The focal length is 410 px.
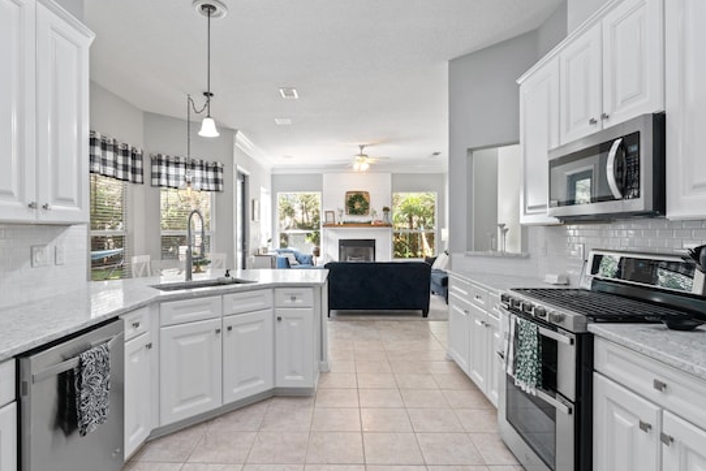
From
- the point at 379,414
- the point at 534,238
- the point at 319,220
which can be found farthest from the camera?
the point at 319,220

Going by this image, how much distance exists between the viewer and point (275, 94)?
4827 mm

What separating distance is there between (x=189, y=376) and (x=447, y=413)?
1688 mm

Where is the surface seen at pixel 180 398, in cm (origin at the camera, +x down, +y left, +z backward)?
(96, 101, -240)

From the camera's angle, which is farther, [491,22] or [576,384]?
[491,22]

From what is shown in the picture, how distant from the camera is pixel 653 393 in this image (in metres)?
1.34

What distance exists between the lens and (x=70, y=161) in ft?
6.46

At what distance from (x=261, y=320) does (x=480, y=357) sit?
156cm

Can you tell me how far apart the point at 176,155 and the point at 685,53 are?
566 centimetres

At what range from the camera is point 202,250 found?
297cm

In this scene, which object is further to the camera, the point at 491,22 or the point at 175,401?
the point at 491,22

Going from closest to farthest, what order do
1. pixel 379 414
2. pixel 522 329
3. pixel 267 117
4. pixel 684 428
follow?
pixel 684 428
pixel 522 329
pixel 379 414
pixel 267 117

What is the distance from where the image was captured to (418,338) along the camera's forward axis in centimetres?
473

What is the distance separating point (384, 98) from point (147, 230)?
11.8 feet

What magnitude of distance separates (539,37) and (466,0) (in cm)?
87

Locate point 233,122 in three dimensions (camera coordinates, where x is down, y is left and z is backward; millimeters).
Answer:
(-1651, 1753, -6007)

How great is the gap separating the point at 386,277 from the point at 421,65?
2.82 m

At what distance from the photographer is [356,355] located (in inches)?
160

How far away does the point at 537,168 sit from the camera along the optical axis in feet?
8.90

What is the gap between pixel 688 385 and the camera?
121 centimetres

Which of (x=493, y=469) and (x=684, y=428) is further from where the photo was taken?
(x=493, y=469)

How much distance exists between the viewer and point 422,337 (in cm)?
479

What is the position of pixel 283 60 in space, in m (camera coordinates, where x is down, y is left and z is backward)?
(-1.65, 0.66, -3.87)
